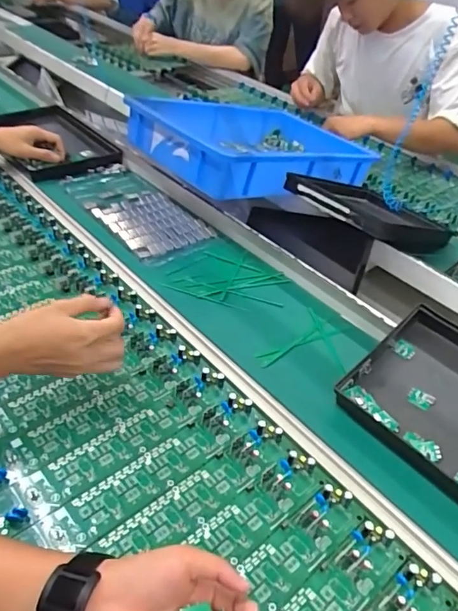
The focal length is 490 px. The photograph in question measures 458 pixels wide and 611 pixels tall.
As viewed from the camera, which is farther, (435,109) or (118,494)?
(435,109)

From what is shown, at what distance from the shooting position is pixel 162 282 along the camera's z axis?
28.73 inches

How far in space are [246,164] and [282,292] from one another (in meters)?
0.206

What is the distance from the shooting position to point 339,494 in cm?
49.1

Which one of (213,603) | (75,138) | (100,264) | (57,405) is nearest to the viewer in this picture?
(213,603)

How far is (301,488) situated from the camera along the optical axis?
50.4 centimetres

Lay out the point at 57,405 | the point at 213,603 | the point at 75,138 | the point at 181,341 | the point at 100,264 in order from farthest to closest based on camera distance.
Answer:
1. the point at 75,138
2. the point at 100,264
3. the point at 181,341
4. the point at 57,405
5. the point at 213,603

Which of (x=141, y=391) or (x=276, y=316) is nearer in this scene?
(x=141, y=391)

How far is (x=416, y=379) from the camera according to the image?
22.90 inches

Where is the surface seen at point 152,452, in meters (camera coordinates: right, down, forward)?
(-0.081, 0.155, 0.513)

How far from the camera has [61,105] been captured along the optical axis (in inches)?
46.78

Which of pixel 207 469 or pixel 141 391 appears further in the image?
pixel 141 391

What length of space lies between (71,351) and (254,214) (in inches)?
19.74

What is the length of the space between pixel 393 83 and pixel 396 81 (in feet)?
0.052

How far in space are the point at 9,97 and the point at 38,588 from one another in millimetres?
1279

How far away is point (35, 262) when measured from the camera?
2.443 feet

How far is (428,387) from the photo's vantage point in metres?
0.573

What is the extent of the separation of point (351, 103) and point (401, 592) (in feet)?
4.310

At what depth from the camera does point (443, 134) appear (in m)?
1.099

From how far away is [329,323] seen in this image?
69.6cm

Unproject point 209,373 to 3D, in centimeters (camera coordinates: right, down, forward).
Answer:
(-2.4, 8.3, 59.3)

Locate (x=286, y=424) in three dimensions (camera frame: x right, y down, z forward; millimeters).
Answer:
(64, 134, 546)

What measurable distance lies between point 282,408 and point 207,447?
3.92 inches
